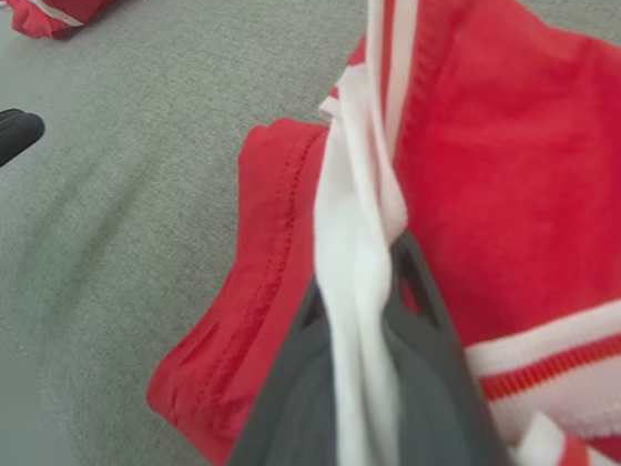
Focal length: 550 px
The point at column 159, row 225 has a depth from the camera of 0.254 meters.
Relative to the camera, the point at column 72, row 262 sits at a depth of 0.275 meters.
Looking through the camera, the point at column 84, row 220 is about 0.286 meters away.
